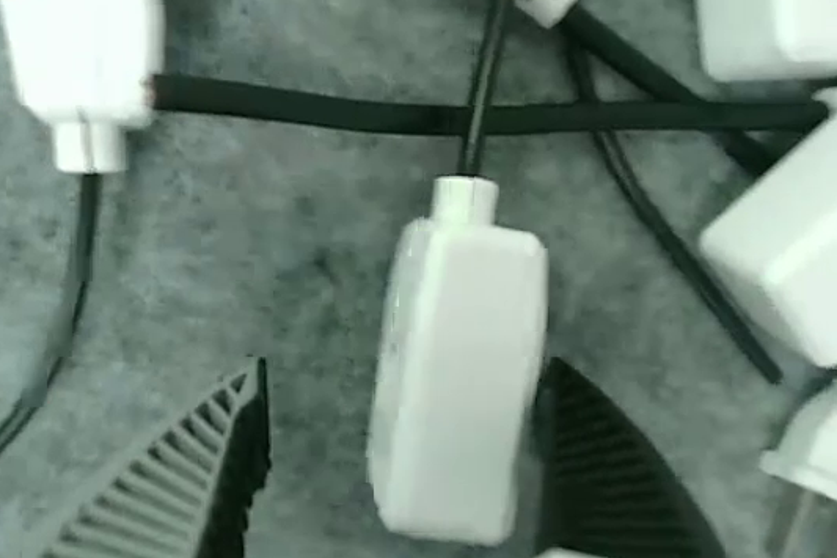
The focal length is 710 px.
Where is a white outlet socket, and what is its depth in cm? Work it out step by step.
Position in the image: (459, 382)
Edge pixels: (436, 540), (483, 180)
Apparent size = √((483 − 436)² + (540 − 180)²) = 363 px
True size ≈ 5.8 cm
Distance = focal length × true size ÷ apparent size = 710 × 5.8 ÷ 363 = 11.3 cm
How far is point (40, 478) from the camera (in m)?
0.128
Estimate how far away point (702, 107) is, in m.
0.138
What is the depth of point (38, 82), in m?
0.101
